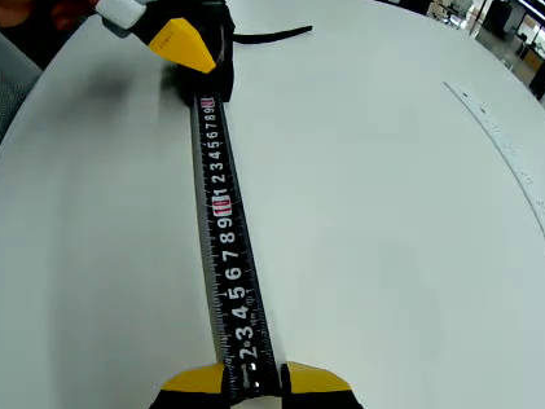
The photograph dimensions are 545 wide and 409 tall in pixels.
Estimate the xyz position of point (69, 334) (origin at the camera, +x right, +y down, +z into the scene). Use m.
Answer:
(-0.116, 0.071, 0.110)

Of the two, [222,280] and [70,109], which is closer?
[222,280]

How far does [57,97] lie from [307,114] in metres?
0.277

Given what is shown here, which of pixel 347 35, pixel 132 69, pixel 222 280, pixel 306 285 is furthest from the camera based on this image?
pixel 347 35

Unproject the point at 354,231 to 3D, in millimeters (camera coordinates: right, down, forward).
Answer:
(51, 16, 165)

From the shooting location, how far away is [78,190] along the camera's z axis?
161 mm

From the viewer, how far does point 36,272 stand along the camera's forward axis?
125mm

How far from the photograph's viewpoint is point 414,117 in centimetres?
24.6

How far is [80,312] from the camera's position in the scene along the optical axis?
0.388 feet

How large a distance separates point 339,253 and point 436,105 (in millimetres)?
248

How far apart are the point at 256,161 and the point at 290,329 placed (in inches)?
4.39

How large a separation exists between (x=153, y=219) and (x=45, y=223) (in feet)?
0.290

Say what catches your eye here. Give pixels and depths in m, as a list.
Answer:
- case (216, 25): 0.170 m
- numbered blade (224, 228): 0.138 m

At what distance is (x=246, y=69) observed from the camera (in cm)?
25.3

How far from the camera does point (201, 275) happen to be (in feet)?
0.461

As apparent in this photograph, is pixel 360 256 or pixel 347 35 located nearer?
pixel 360 256

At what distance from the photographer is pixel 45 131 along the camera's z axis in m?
0.194

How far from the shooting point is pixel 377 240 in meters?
0.163
